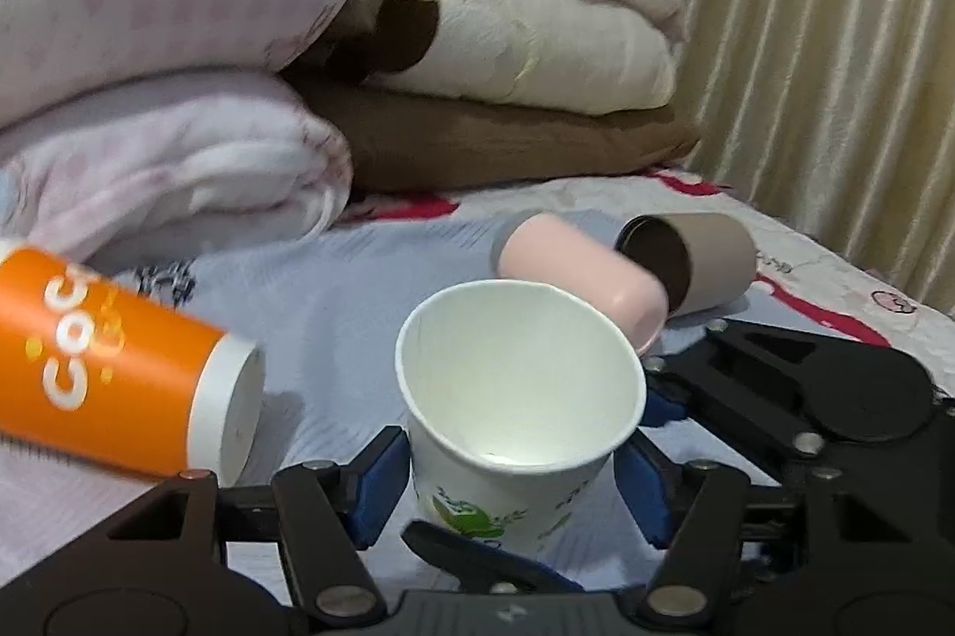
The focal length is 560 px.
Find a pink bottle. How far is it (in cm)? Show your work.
Pixel: (540, 247)
Opposite edges: (502, 231), (664, 321)
Span in pixels = sqrt((664 - 502)^2 + (321 - 231)^2) = 185 px
Real span ≈ 12.2 cm
Distance from the camera = focal length * real span / span in pixels = 560 * 12.2 / 185 = 36.9 cm
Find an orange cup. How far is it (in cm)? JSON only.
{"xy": [49, 356], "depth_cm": 15.4}
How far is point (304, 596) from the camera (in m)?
0.06
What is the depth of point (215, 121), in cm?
31.2
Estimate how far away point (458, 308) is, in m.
0.15
